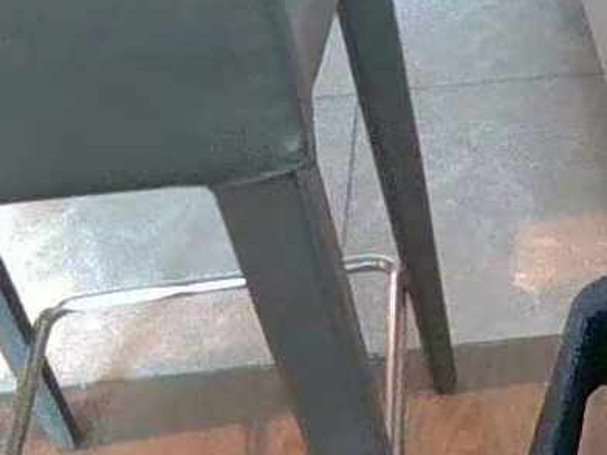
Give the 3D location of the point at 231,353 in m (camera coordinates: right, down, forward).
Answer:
(-0.070, 0.135, 1.095)

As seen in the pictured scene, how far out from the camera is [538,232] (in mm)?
1151

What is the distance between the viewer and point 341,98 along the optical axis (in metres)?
1.493

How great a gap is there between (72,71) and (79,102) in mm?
12

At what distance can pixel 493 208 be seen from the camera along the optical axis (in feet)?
3.962

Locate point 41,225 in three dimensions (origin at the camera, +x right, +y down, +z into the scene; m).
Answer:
(-0.315, 0.002, 1.379)

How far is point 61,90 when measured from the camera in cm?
38.6

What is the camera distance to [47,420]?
101.9 cm

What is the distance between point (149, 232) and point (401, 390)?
1.478ft

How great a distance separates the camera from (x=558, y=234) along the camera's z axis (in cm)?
113.8

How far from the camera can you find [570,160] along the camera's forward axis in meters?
1.249

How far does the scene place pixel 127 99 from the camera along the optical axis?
0.387 meters

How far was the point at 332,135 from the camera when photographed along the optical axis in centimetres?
141.3

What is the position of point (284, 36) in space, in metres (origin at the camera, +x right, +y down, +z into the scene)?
(-0.004, -0.067, 0.373)
